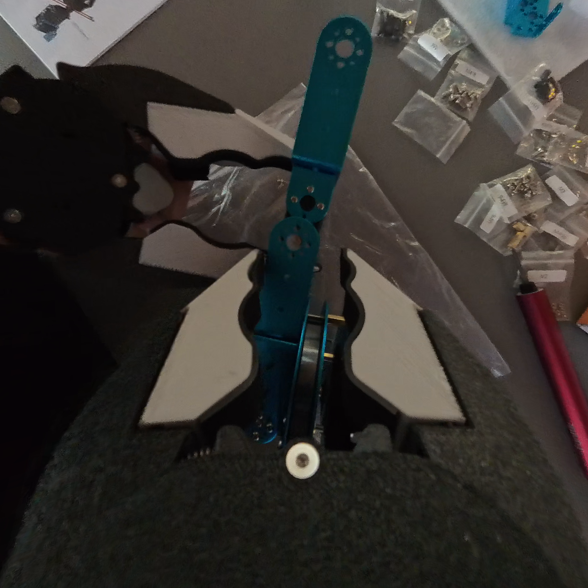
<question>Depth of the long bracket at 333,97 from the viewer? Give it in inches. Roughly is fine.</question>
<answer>approx. 5 inches</answer>
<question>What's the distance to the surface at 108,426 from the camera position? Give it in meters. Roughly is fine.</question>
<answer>approx. 0.06 meters</answer>
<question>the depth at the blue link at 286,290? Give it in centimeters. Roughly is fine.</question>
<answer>approx. 15 centimeters</answer>
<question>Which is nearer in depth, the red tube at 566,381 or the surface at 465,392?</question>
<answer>the surface at 465,392</answer>
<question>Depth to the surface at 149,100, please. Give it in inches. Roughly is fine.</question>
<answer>approx. 5 inches</answer>
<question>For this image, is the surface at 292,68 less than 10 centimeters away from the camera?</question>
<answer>nope</answer>
